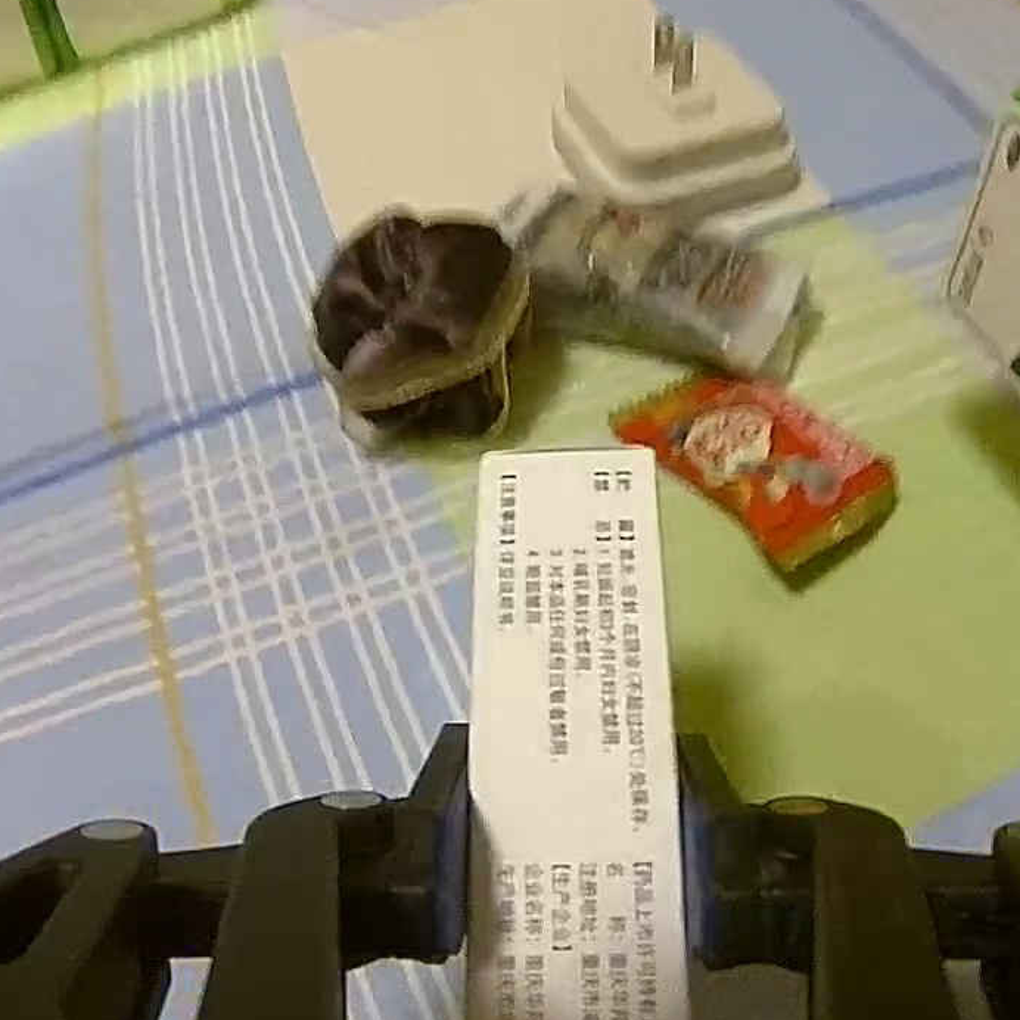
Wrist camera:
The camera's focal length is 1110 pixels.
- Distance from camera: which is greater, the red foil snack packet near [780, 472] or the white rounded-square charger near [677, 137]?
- the white rounded-square charger
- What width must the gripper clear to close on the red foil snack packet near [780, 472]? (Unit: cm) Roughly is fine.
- 3 cm
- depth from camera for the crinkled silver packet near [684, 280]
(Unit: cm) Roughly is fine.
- 28 cm
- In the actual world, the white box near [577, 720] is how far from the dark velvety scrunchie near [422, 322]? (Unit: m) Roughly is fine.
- 0.14 m
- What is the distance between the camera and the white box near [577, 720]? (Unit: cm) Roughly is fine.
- 13 cm
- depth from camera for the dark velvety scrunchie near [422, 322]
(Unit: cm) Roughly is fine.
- 25 cm
